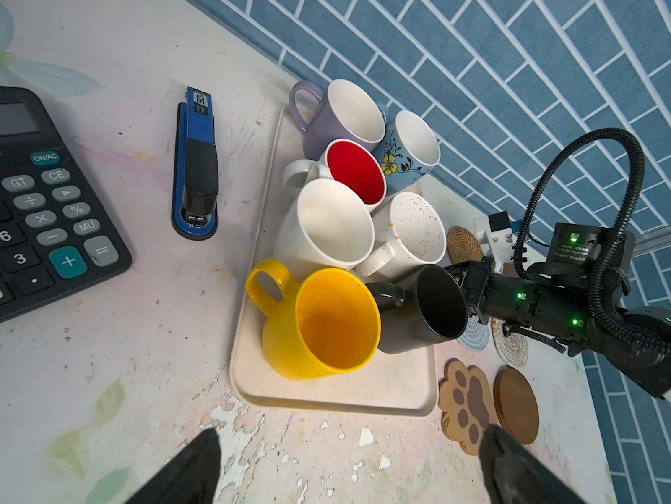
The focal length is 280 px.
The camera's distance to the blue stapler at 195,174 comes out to 0.265 meters.
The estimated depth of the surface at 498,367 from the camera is 0.471 meters.
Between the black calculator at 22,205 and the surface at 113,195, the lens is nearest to the black calculator at 22,205.
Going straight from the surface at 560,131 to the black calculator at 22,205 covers 0.720 meters.
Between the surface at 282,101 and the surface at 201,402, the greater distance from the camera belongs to the surface at 282,101.
